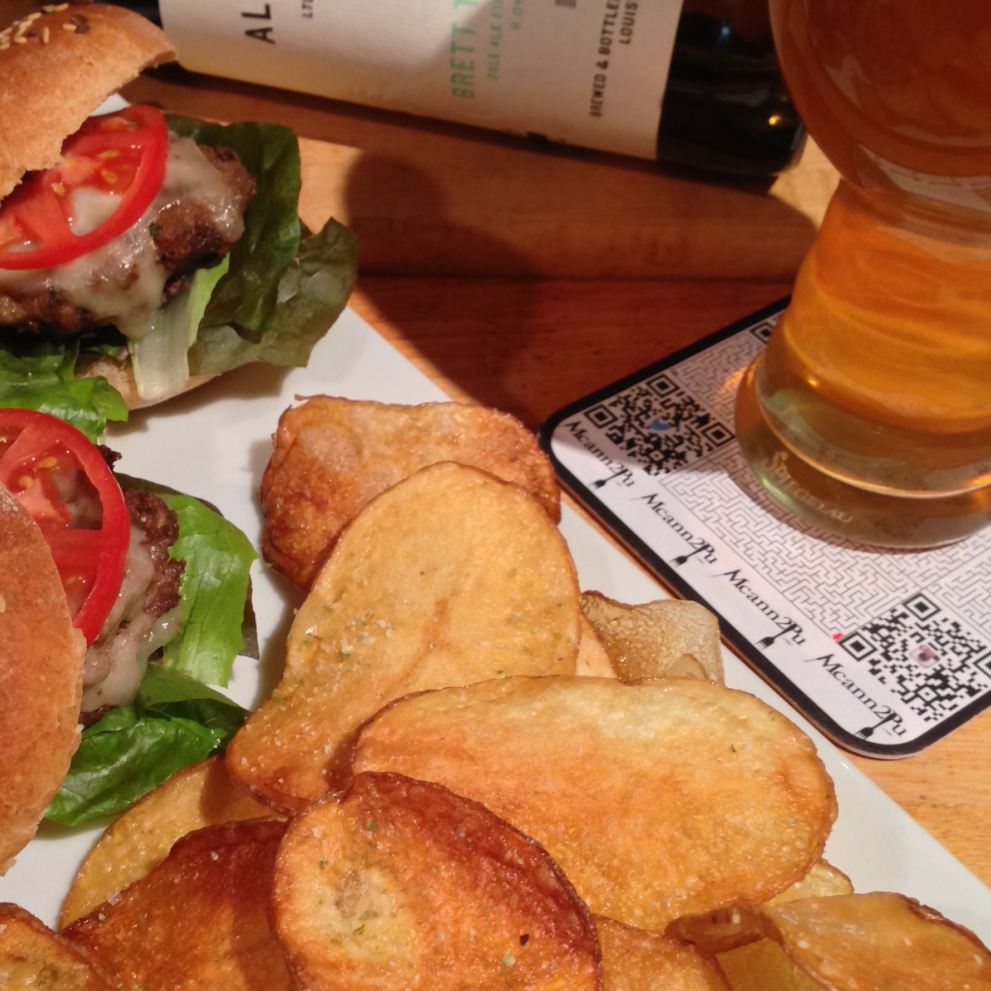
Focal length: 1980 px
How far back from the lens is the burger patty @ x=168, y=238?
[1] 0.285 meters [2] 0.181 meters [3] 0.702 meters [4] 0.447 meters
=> 4
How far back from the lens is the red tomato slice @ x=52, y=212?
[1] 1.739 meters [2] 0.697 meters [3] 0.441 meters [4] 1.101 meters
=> 3
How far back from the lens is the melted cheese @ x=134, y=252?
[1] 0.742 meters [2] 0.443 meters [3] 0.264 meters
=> 2
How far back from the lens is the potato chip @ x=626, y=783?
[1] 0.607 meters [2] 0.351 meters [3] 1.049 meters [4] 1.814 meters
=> 2
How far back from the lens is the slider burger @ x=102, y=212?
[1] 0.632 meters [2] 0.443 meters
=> 2
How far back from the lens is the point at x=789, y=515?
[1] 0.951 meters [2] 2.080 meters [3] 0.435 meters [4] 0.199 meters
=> 3
